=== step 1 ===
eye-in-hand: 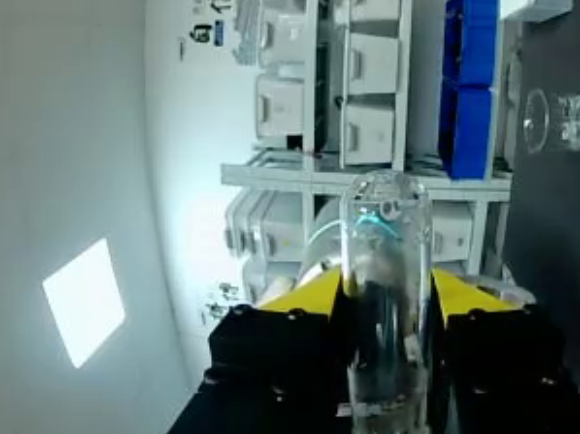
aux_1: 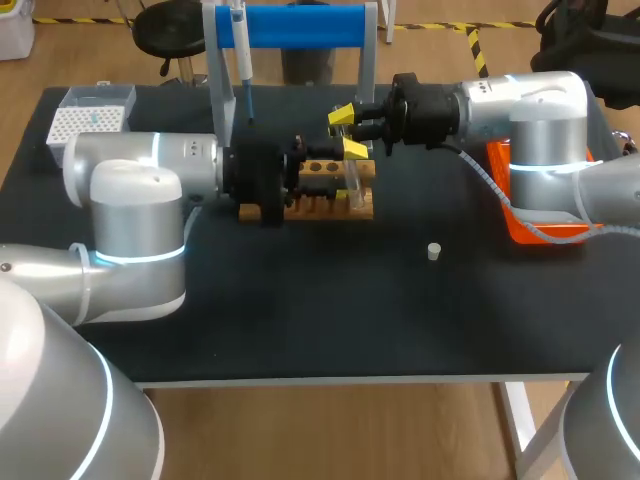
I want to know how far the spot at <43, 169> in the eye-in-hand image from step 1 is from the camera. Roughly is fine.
6 ft.
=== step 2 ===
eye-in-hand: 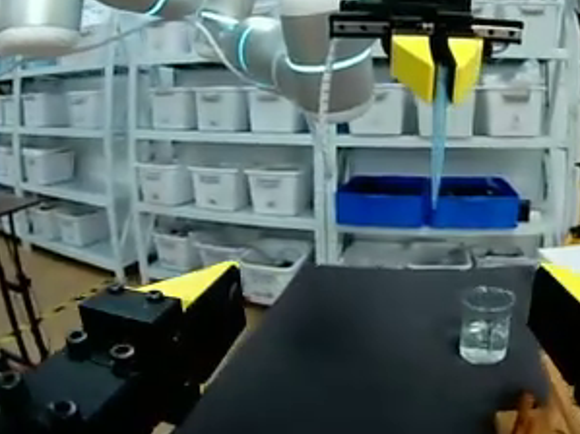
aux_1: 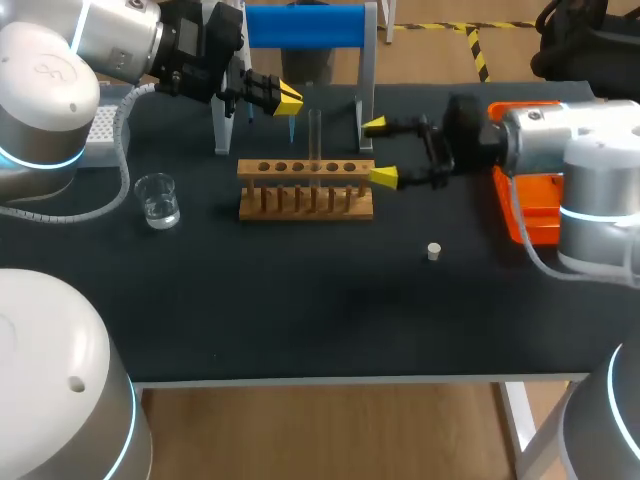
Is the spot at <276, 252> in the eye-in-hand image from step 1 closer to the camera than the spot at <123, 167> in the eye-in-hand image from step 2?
Yes.
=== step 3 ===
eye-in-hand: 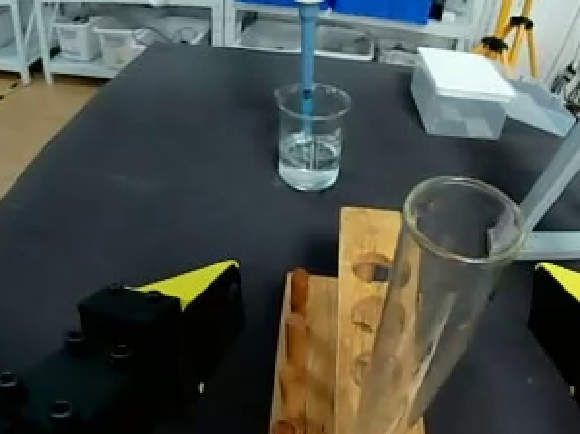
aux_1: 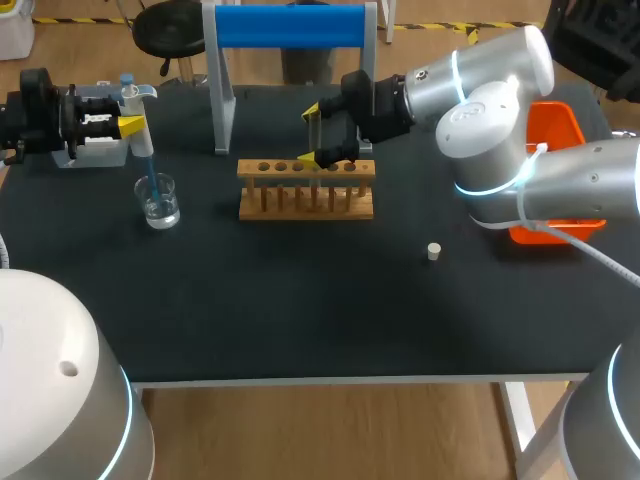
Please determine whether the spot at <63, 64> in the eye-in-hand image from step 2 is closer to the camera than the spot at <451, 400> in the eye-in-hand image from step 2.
No.
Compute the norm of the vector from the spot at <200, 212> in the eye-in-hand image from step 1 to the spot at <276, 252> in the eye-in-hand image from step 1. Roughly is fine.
3 ft.
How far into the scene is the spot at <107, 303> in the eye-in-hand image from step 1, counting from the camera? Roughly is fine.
8 ft.
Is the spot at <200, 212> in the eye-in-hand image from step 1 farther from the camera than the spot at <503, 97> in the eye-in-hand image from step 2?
Yes.
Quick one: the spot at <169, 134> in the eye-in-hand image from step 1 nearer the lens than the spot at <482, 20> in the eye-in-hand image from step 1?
No.
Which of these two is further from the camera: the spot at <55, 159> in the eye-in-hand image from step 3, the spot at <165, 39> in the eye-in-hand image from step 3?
The spot at <165, 39> in the eye-in-hand image from step 3.
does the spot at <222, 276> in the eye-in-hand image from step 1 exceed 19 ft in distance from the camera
No.
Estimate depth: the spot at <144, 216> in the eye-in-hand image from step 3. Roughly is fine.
1 ft.
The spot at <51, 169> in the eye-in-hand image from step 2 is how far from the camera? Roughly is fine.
9 ft.
